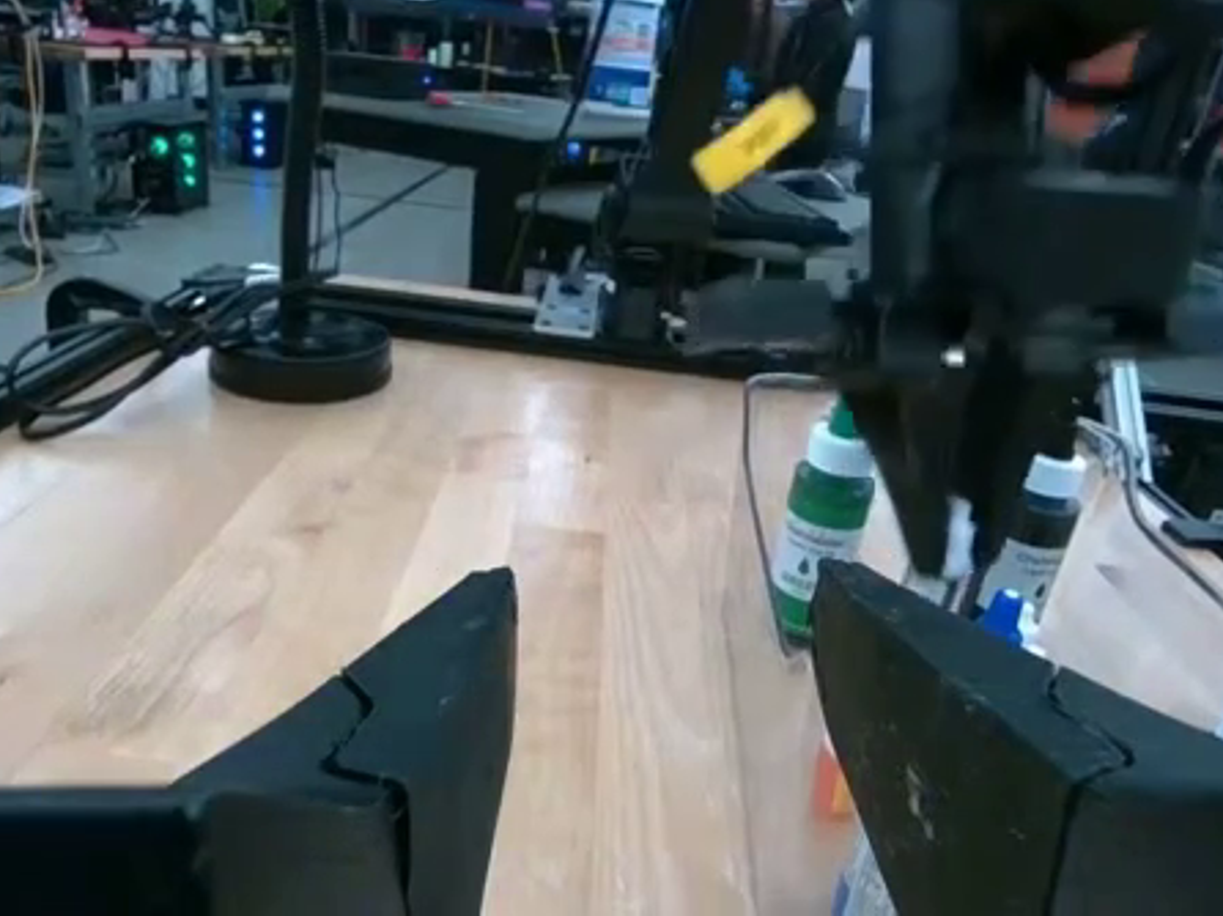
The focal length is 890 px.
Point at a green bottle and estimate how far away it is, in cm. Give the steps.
Pixel: (832, 475)
Edges: (787, 512), (863, 534)
Size in pixels = √((863 − 787)² + (534 − 512)²) = 79 px
True size ≈ 3.0 cm
Depth = focal length × true size ÷ size in pixels = 890 × 3.0 ÷ 79 = 33.8 cm
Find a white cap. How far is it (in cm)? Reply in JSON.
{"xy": [1057, 475], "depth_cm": 30.2}
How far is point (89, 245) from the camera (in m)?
3.619
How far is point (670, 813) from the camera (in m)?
0.310
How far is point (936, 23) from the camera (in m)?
0.260
